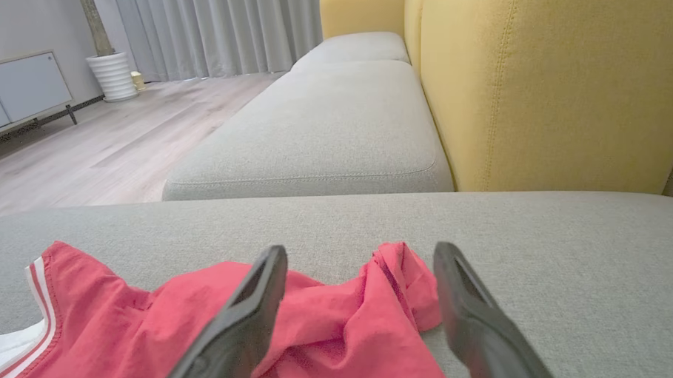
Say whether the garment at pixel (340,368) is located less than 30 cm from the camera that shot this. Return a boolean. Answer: True
